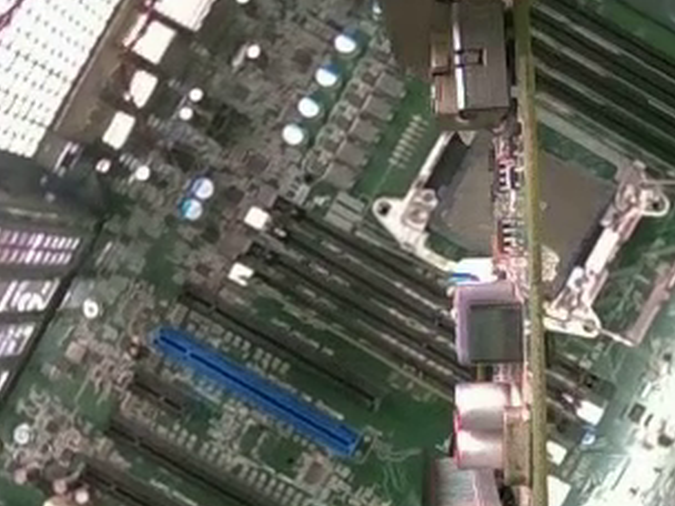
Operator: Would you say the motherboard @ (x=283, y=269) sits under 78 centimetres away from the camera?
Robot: Yes
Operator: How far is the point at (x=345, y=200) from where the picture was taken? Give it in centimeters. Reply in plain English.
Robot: That's 35.3 centimetres.
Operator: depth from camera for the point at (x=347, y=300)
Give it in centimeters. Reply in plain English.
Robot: I'd say 35.0 centimetres.
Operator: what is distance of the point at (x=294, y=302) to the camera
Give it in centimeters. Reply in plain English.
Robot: About 35.0 centimetres from the camera.
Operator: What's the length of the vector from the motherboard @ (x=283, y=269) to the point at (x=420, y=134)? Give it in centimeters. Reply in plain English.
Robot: It's about 7.7 centimetres.
